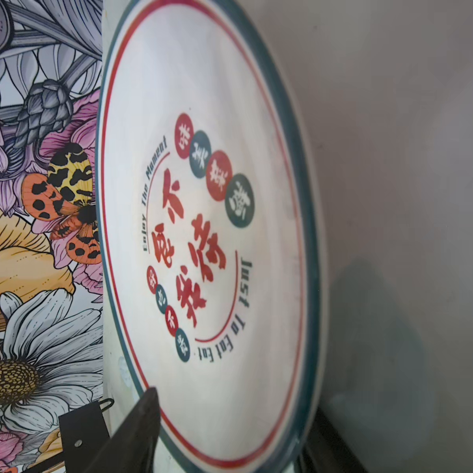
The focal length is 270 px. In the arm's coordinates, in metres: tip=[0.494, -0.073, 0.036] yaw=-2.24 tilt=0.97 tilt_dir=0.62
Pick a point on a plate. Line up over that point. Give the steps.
Plate: at (215, 261)
Going straight down, the gripper lands at: (245, 389)
Gap right in the image ~ -0.028 m
Gap up in the image ~ 0.039 m
Image right, in the arm's axes = (cos(yaw), sin(yaw)) = (cos(-2.24), sin(-2.24)) = (-0.620, -0.784)
Image up, in the arm's axes = (-sin(yaw), cos(yaw)) = (0.784, -0.620)
Move = gap right * image right + gap up * image up = -0.028 * (-0.620, -0.784) + 0.039 * (0.784, -0.620) = (0.048, -0.002) m
Target = tip + move = (0.494, -0.073) + (0.048, -0.002) = (0.542, -0.075) m
Length of the move = sqrt(0.048**2 + (-0.002)**2) = 0.048 m
Lined up to begin with (within 0.02 m)? 0.048 >= 0.02, so no
